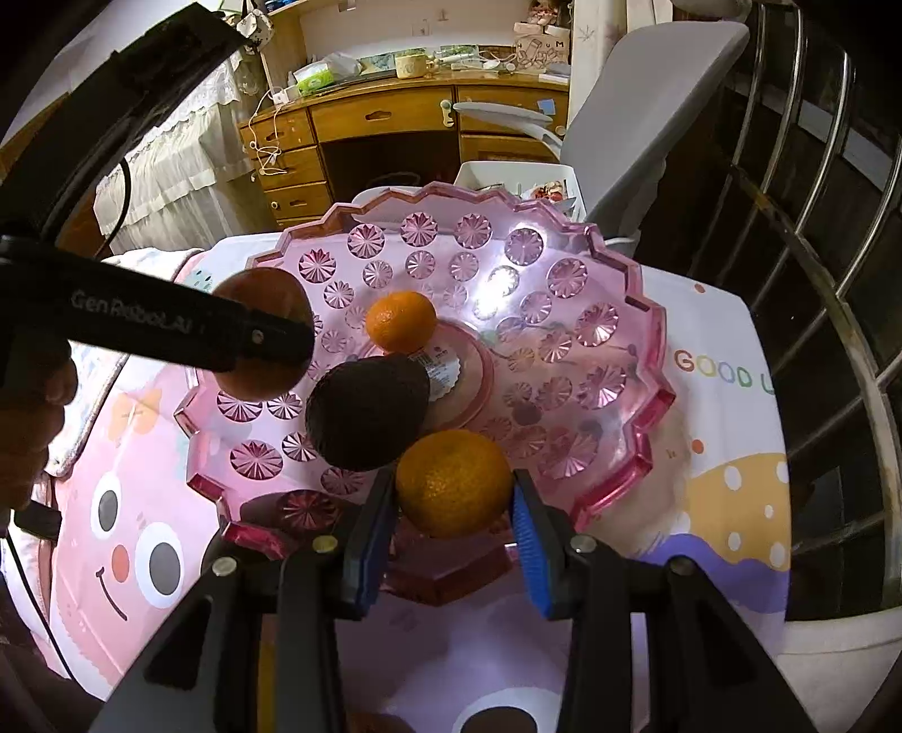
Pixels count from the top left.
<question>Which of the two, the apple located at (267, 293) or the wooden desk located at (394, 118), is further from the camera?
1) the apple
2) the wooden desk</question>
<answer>2)</answer>
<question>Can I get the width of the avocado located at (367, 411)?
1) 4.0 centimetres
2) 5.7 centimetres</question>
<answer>2)</answer>
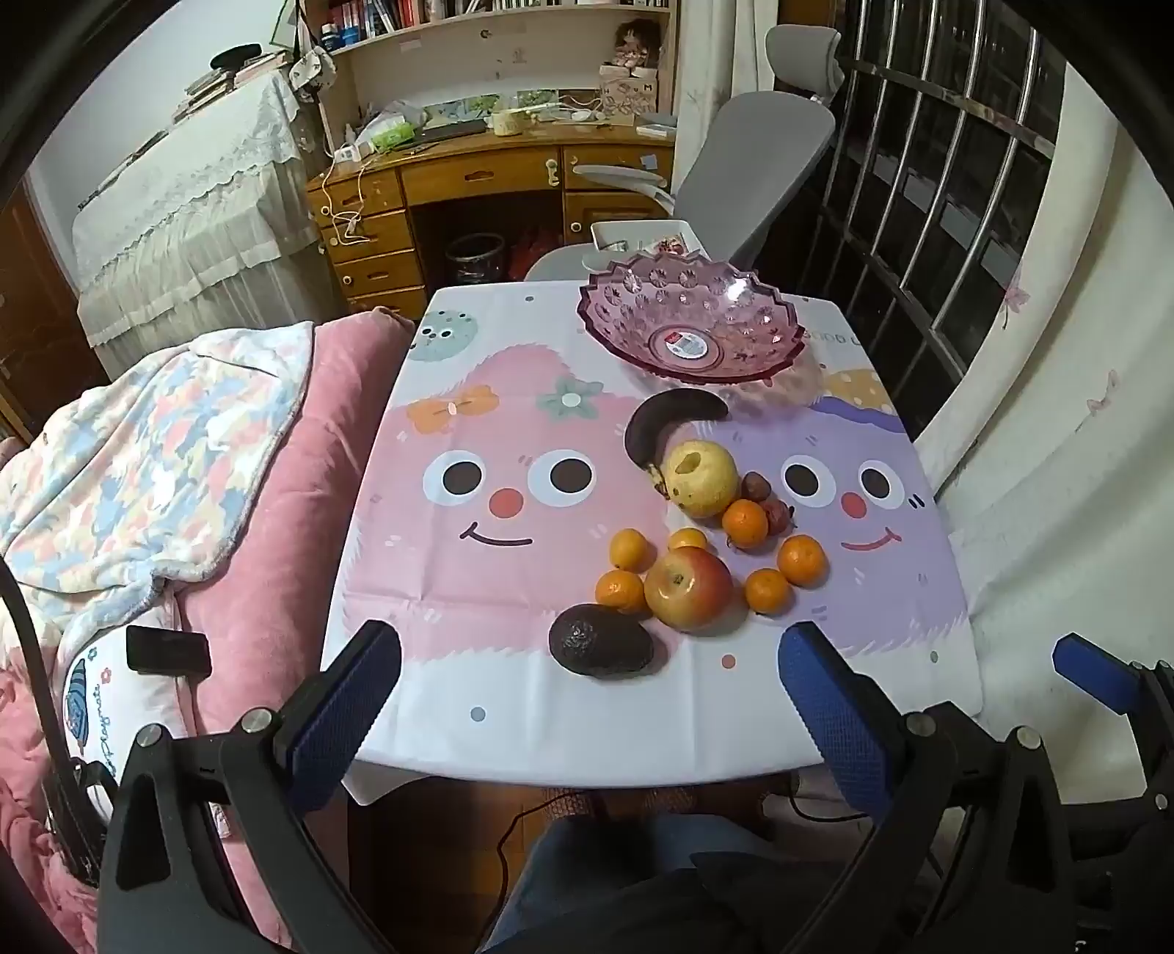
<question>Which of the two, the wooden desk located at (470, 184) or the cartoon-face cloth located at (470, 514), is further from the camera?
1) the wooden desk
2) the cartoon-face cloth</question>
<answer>1)</answer>
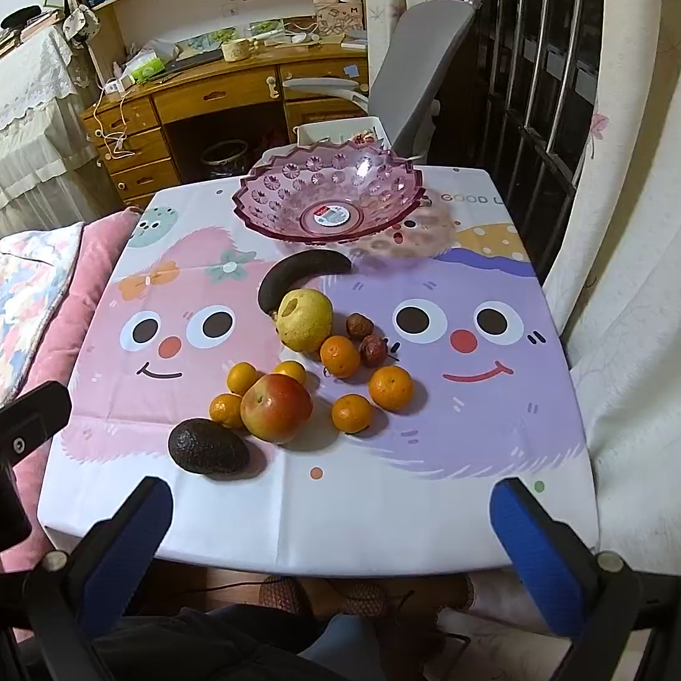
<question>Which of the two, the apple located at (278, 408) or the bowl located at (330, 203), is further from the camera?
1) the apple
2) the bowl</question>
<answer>2)</answer>
